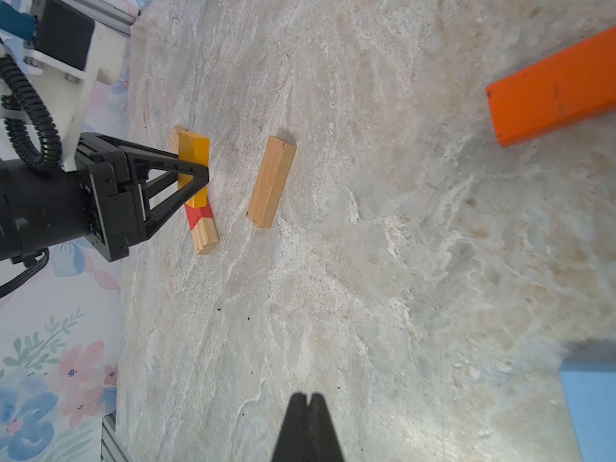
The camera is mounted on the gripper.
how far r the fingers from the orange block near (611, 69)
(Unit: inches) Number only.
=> 6.9
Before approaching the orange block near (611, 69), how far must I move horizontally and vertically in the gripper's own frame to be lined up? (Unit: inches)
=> 5.0 to the right, 3.3 up
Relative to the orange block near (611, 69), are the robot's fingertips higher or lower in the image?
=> lower
